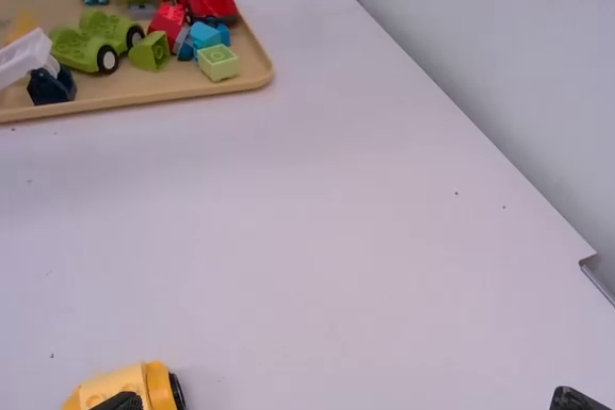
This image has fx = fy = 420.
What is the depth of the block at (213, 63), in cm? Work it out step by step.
True size ~ 4.1 cm
Endpoints: (200, 67), (237, 56)
Size in the image = sqrt((237 - 200)**2 + (67 - 56)**2) = 39 px
Depth = focal length * true size / size in the image = 420 * 4.1 / 39 = 44.2 cm
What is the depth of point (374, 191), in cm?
39.3
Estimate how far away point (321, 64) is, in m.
0.511
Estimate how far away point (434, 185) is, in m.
0.409
